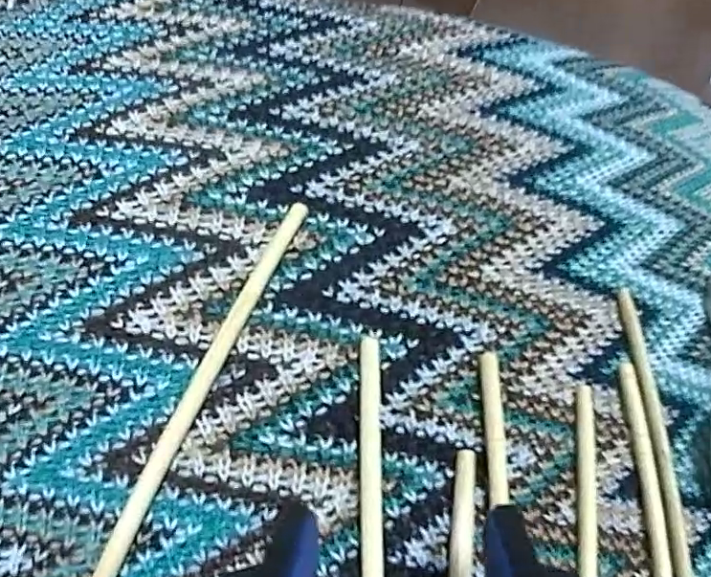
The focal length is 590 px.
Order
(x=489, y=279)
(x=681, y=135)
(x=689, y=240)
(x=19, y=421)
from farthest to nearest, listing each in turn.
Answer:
(x=681, y=135)
(x=689, y=240)
(x=489, y=279)
(x=19, y=421)

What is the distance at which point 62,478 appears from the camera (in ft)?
0.425

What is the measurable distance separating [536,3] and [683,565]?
3.097ft

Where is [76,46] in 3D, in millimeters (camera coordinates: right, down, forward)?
(-113, -101, 205)

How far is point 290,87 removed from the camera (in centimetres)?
21.7

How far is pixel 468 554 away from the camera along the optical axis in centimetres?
14.1

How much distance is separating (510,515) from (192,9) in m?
0.229

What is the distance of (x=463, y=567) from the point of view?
5.46 inches

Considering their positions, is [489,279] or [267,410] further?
[489,279]

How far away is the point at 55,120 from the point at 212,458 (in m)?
0.133

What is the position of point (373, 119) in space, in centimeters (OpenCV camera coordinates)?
(0.6, -6.5, 21.9)

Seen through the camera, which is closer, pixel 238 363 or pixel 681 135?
pixel 238 363

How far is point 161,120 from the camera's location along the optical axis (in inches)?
7.65

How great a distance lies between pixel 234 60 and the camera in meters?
0.219

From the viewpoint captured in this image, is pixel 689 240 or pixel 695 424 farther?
pixel 689 240

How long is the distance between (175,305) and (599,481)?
0.455 feet

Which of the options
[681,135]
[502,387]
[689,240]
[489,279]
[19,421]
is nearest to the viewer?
[19,421]

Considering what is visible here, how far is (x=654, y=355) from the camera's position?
19.8 centimetres

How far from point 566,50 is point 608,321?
16.5 centimetres

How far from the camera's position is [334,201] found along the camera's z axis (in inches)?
7.61

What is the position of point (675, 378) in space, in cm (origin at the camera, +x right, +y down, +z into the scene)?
(11.9, 3.1, 19.5)

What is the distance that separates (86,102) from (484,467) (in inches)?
7.21

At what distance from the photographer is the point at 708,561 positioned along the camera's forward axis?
0.159 metres
